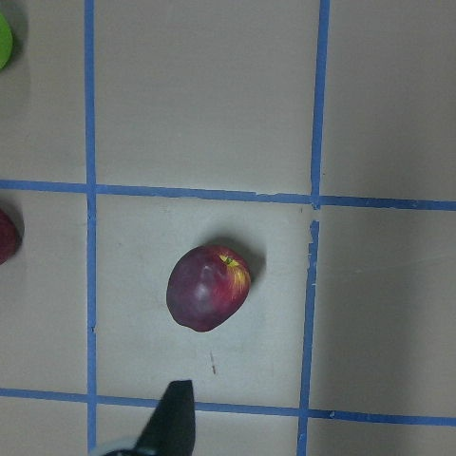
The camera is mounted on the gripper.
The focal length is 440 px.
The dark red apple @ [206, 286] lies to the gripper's left.
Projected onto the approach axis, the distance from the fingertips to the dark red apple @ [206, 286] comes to 0.25 m.
